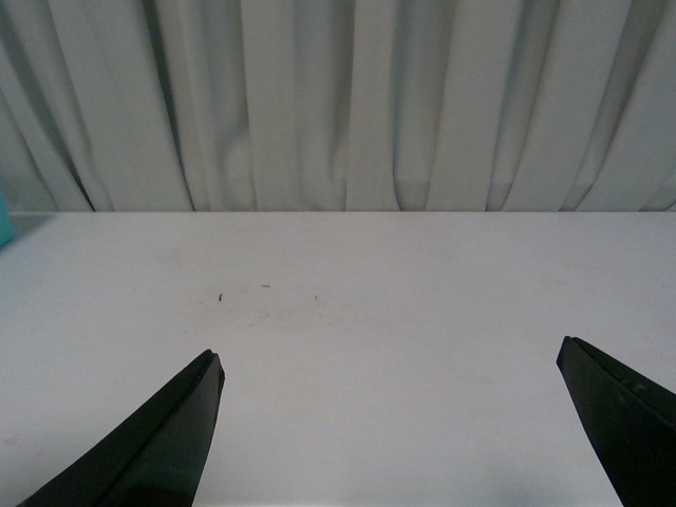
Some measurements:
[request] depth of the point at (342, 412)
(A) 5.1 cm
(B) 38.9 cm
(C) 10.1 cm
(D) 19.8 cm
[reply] (B) 38.9 cm
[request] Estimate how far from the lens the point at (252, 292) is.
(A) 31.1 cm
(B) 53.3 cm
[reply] (B) 53.3 cm
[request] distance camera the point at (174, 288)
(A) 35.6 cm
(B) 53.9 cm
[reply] (B) 53.9 cm
